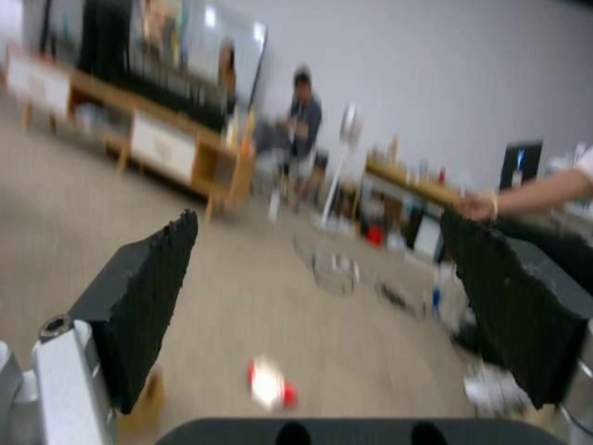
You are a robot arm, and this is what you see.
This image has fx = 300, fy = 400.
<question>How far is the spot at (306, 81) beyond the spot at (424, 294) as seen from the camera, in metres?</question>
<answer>0.71 metres.</answer>
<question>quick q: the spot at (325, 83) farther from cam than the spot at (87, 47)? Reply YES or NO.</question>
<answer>YES.</answer>
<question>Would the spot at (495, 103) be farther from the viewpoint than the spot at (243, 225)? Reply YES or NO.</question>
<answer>YES.</answer>
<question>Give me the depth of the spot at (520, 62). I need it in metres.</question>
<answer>3.95 metres.</answer>
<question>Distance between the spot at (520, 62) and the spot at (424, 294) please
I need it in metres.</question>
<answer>3.17 metres.</answer>
